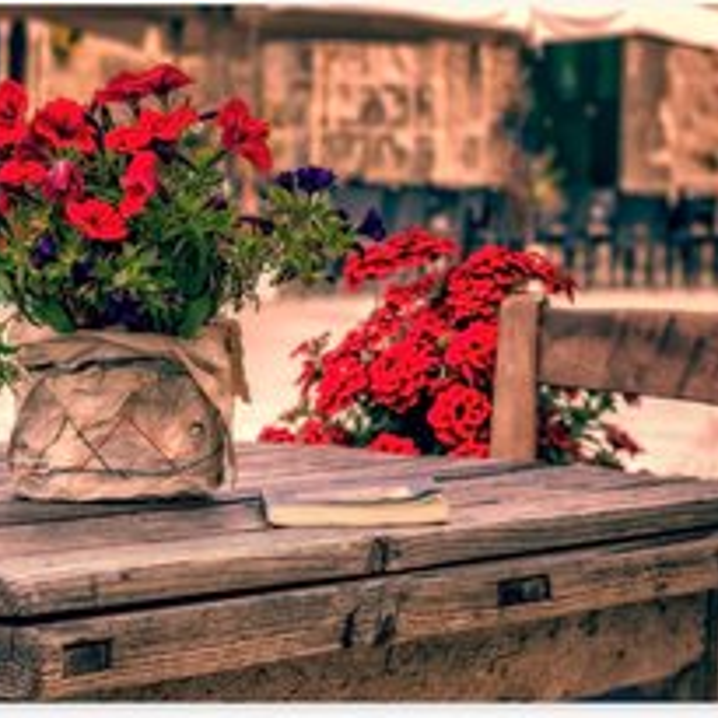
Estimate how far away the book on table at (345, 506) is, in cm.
335.9
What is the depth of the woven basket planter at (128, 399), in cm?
350.2
